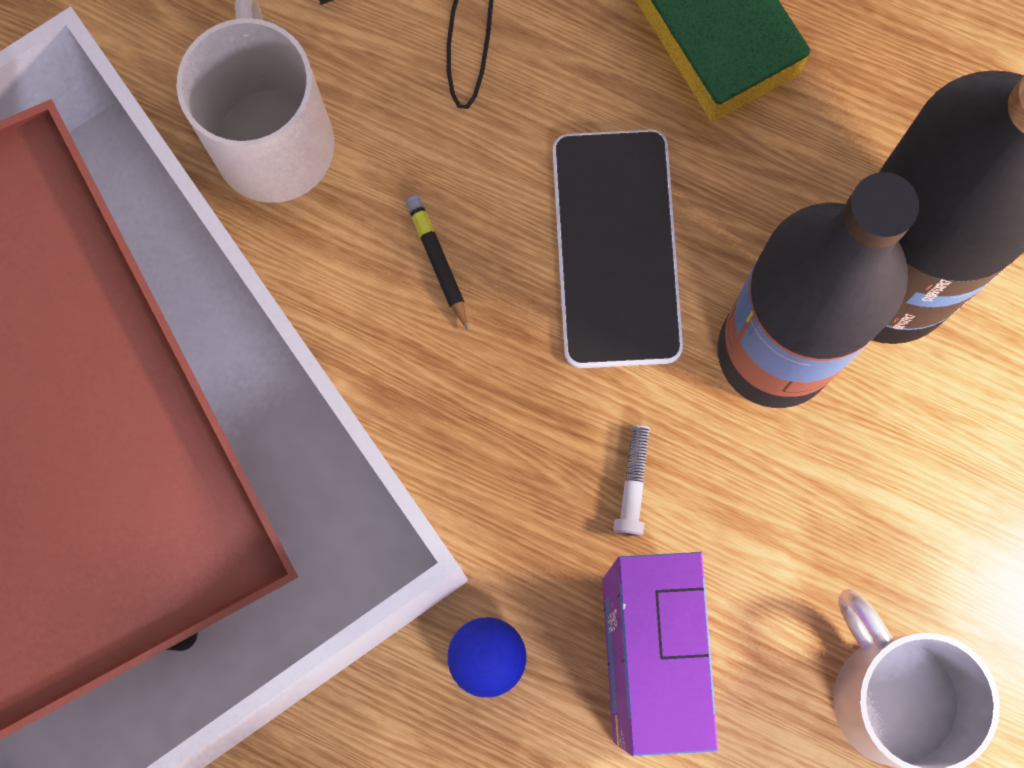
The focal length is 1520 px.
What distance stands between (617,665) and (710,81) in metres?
0.38

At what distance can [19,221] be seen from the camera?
856 mm

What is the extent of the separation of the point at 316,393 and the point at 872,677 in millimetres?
386

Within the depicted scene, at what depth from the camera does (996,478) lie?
95.3 cm

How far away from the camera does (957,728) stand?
35.81 inches

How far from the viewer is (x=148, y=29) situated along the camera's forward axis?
3.339 feet

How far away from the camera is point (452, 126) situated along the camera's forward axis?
3.288 ft

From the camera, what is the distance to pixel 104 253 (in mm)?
869

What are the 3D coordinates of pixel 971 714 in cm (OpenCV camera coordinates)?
(26.9, 19.3, 89.1)

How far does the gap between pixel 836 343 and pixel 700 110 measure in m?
0.28

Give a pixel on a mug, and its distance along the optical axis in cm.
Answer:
[255,101], 100.3 cm

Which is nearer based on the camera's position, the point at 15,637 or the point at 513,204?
the point at 15,637

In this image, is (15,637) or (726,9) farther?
(726,9)

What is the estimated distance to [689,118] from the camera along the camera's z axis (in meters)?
1.00

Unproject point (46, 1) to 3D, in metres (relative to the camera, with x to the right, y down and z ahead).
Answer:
(-0.313, -0.257, 1.022)

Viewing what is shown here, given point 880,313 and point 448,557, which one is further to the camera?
point 448,557

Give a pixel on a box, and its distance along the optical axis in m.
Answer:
[659,655], 0.759 m

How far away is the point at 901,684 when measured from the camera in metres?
0.93

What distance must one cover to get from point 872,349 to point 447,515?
290 millimetres
